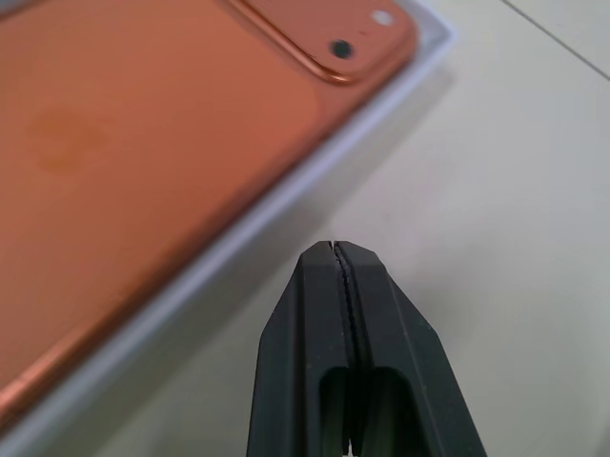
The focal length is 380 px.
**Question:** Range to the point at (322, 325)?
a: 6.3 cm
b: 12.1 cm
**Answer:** a

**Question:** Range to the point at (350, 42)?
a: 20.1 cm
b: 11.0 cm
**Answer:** b

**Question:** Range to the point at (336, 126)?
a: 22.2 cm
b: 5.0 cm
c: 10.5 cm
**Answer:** c

